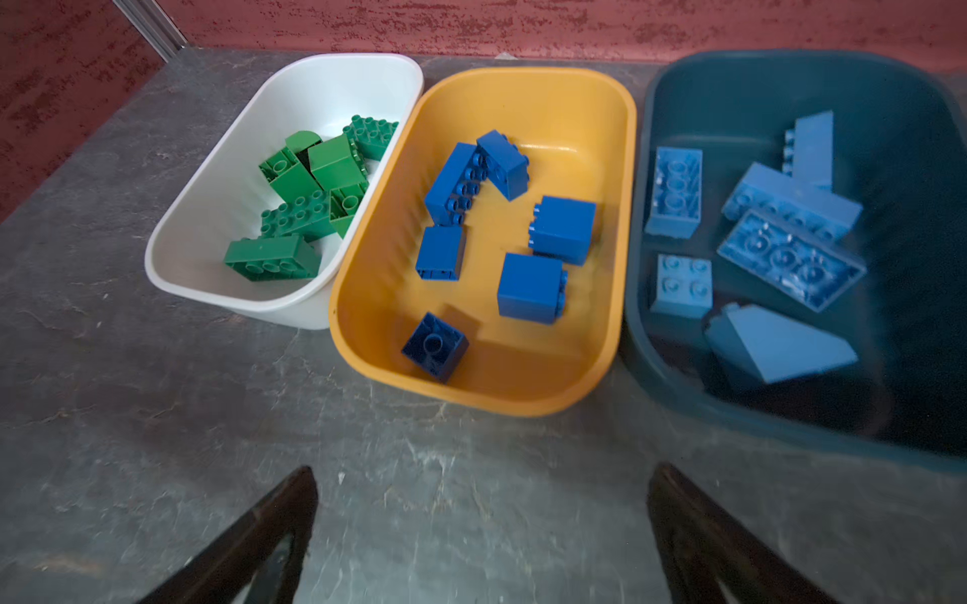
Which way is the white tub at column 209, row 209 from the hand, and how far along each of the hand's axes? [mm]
left by 219mm / up by 19mm / forward by 222mm

